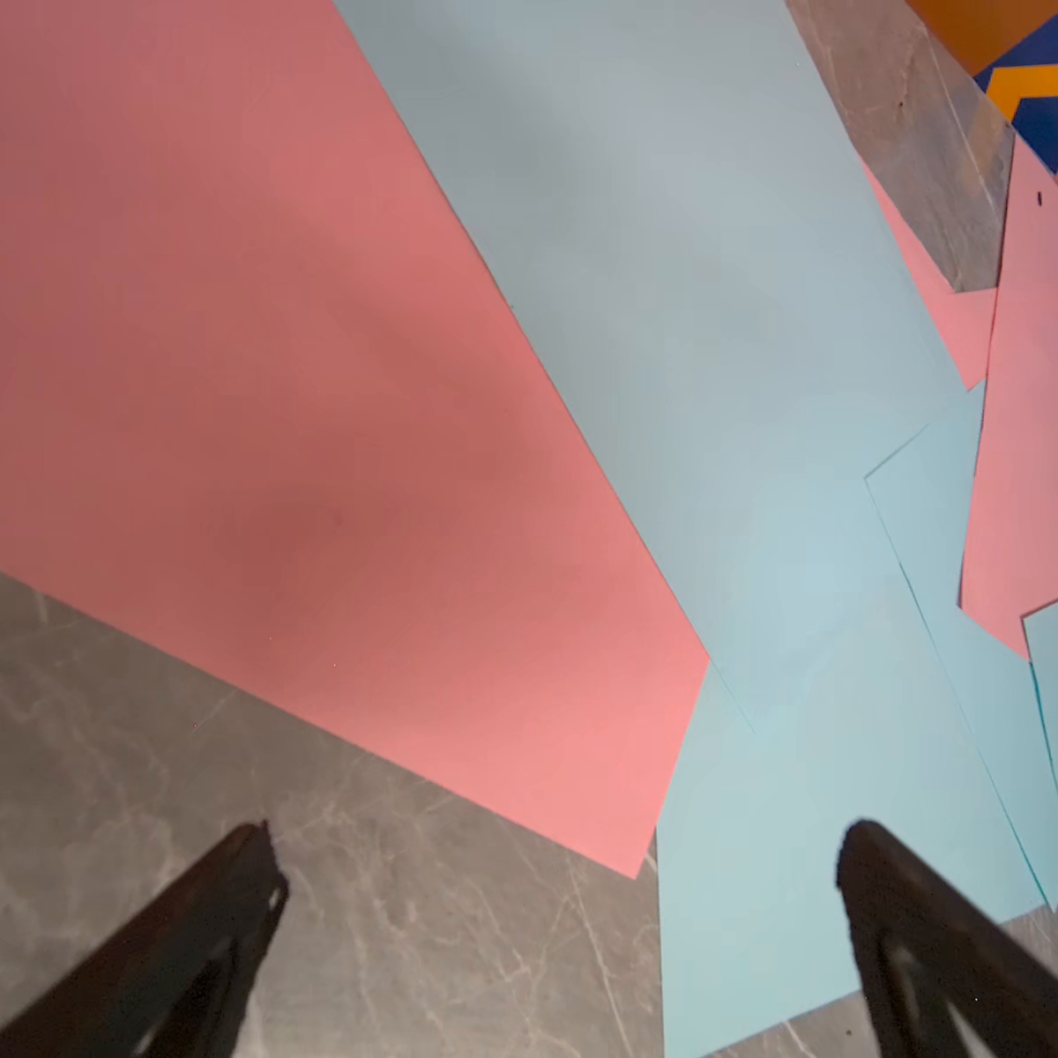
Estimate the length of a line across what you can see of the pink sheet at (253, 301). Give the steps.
Physical span ≈ 16.0 cm
Endpoints: (99, 618), (368, 67)
Span in pixels = √((368 − 99)² + (618 − 67)²) = 613 px
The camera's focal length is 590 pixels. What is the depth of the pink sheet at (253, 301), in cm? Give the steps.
Distance = focal length × physical span ÷ span in pixels = 590 × 16.0 ÷ 613 = 15.4 cm
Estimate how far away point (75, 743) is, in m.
0.127
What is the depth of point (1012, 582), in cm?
29.8
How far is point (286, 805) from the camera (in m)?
0.143
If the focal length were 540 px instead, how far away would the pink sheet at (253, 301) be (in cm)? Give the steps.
Distance = focal length × physical span ÷ span in pixels = 540 × 16.0 ÷ 613 = 14.1 cm
